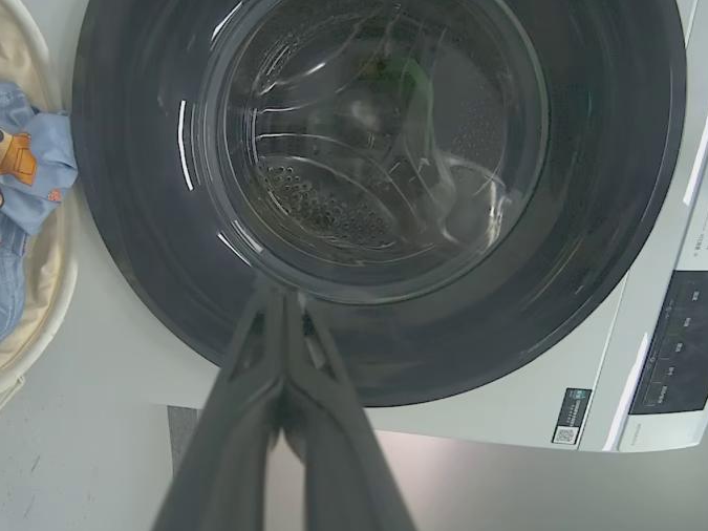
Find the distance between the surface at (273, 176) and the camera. Roughly 489 mm from the viewpoint.
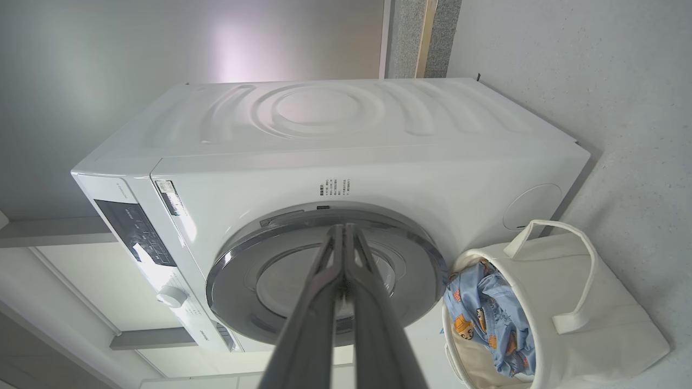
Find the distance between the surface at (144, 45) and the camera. Roughly 1045 mm from the viewpoint.
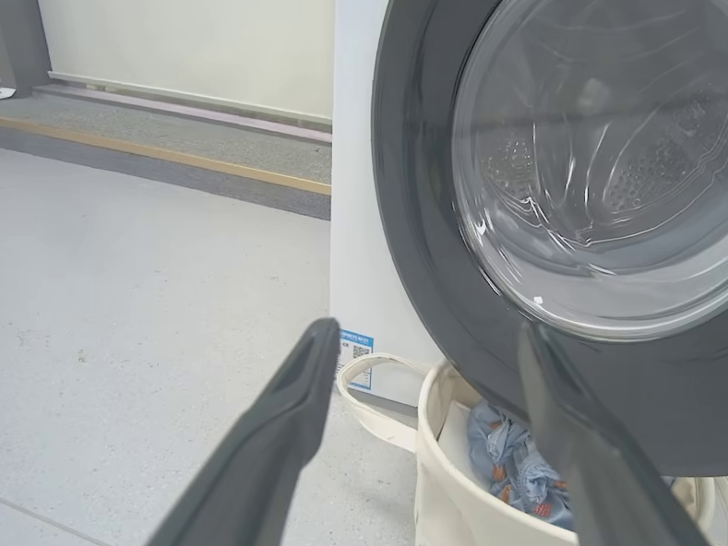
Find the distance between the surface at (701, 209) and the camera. Roughly 440 mm from the viewpoint.
